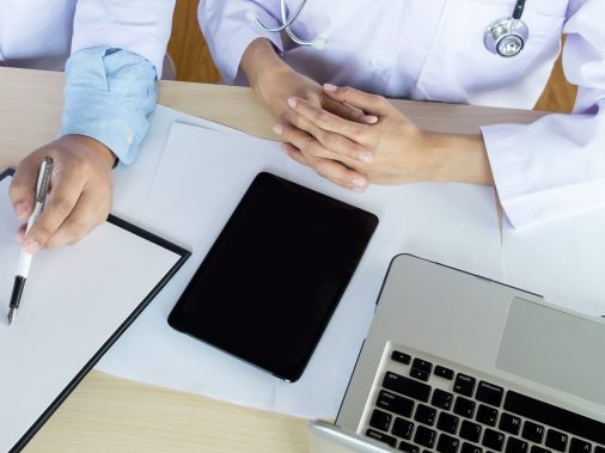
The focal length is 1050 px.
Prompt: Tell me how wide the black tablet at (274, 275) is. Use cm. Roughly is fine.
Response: Looks like 12 cm.

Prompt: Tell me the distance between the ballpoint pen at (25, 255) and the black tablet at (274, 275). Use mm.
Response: 216 mm

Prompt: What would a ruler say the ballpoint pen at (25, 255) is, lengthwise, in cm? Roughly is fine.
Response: It's 14 cm long.

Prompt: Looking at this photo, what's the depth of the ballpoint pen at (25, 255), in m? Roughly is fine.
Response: Roughly 0.89 m.

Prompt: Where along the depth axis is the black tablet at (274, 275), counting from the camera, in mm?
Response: I'd say 919 mm.

